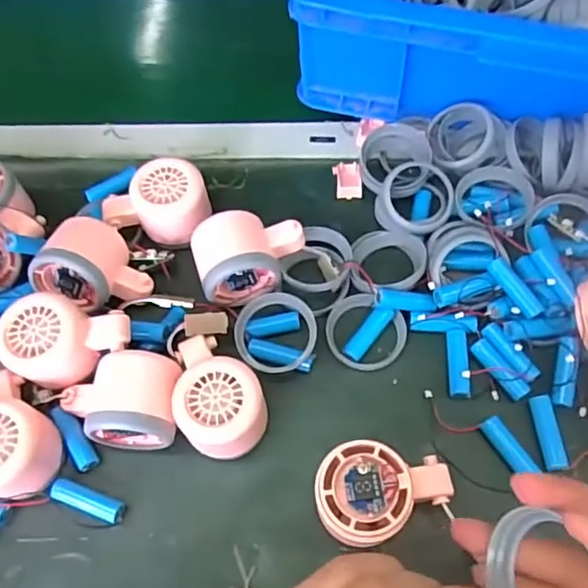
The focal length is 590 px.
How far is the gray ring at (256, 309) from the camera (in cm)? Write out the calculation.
Edge pixels: (234, 332), (317, 332)
Actual size ≈ 6.1 cm
Size in pixels = 317 - 234 = 83 px
Depth = focal length × actual size / size in pixels = 590 × 6.1 / 83 = 43.4 cm
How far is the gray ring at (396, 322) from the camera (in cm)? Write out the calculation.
Edge pixels: (325, 332), (407, 332)
Actual size ≈ 6.2 cm
Size in pixels = 407 - 325 = 82 px
Depth = focal length × actual size / size in pixels = 590 × 6.2 / 82 = 44.6 cm
